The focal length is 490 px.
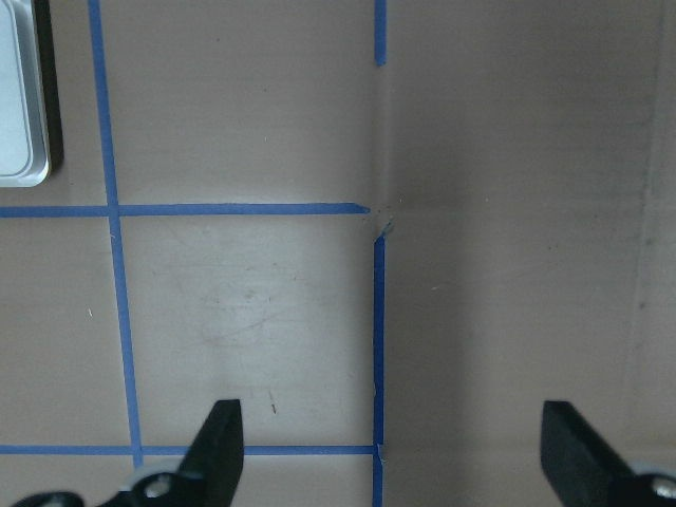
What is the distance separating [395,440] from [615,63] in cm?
38.9

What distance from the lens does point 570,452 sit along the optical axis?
0.125 m

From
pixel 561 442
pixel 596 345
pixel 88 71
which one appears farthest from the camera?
pixel 596 345

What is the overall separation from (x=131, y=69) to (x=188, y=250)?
6.29 inches

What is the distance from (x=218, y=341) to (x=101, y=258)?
12.7 cm

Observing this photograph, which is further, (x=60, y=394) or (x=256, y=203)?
(x=60, y=394)

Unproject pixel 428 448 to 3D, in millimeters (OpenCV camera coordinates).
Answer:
(84, 186, 472)

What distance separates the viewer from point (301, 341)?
0.453 m

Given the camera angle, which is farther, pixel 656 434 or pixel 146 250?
pixel 656 434

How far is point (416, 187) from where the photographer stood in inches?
16.90

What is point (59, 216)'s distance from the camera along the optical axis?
43.1cm

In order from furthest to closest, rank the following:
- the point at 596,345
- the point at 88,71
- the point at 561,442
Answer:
the point at 596,345 → the point at 88,71 → the point at 561,442

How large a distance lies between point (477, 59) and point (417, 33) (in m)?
0.055

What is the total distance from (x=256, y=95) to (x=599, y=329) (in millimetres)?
373

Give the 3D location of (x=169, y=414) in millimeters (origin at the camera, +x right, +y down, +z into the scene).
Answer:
(-162, 151, 465)

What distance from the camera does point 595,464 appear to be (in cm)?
11.2

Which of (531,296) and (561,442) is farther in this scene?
(531,296)

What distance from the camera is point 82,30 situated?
15.93 inches

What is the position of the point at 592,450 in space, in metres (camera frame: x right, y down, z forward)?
(0.060, 0.046, 0.116)

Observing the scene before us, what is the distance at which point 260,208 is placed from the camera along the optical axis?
1.415 ft

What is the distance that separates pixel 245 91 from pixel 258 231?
0.393 feet

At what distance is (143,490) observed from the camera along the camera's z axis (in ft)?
0.329

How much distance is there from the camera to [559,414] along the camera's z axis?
135mm
